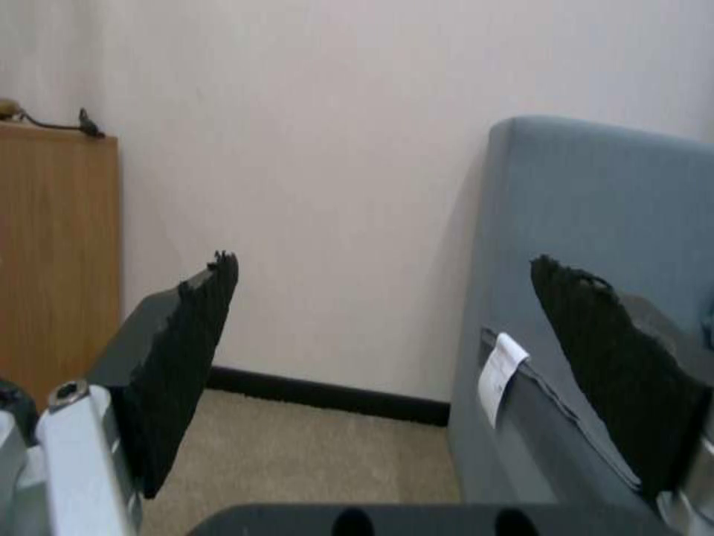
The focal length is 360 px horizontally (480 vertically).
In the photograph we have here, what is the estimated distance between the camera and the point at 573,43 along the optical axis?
2.609 ft

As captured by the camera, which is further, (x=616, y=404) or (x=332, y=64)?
(x=332, y=64)

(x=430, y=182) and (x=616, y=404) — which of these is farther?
(x=430, y=182)

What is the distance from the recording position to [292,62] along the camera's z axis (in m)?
0.813

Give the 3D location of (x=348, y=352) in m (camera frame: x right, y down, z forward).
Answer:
(-0.021, 0.160, 0.906)

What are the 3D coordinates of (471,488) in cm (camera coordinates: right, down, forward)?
(21.0, 30.3, 65.8)

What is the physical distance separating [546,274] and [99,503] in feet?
0.411

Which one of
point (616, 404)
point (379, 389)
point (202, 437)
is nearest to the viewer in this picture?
point (616, 404)

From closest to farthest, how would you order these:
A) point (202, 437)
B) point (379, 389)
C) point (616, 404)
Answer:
point (616, 404)
point (202, 437)
point (379, 389)

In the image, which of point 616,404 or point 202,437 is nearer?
point 616,404

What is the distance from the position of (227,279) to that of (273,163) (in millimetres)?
769

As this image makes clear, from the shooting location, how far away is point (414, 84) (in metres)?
0.816

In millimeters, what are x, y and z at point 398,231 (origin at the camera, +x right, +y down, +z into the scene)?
(98, -62, 863)

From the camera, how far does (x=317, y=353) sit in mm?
905

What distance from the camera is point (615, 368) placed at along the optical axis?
93 mm

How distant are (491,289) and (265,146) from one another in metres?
0.545

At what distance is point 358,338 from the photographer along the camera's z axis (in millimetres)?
900

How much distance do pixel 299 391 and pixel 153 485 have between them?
867mm

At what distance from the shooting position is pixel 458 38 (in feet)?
2.625

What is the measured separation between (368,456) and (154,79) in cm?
79.6

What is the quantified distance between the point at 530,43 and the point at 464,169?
0.245 metres

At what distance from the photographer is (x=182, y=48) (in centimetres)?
81.0

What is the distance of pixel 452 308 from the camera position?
0.888 meters
